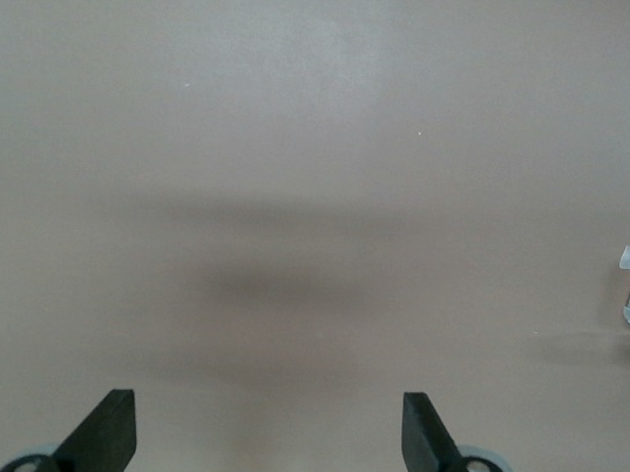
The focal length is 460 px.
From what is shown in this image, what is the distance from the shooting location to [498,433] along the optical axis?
25.46 inches

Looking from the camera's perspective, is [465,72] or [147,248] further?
[147,248]

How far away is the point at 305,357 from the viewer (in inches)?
23.73

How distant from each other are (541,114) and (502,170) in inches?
3.03

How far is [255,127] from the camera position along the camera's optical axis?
1.724ft

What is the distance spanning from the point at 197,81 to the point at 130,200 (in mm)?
162

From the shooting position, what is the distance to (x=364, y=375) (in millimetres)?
613

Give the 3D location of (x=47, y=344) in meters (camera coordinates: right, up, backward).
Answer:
(-0.351, -0.142, -0.582)

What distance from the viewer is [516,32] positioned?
51.3 centimetres

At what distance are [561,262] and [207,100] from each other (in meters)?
0.482

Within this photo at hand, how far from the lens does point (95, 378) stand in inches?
23.49

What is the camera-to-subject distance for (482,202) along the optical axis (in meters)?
0.562

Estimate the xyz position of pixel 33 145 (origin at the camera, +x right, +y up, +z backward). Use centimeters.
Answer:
(-33.1, 10.7, -51.7)

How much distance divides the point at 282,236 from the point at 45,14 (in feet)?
1.191

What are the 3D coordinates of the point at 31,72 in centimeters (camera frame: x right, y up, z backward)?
(-32.2, 18.5, -49.7)

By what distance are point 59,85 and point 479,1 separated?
1.580 ft

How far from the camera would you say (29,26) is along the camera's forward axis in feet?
1.593

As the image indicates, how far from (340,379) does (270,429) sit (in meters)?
0.122

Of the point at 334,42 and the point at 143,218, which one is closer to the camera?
the point at 334,42

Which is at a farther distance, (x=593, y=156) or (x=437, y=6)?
(x=593, y=156)

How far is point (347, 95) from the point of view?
0.521 metres
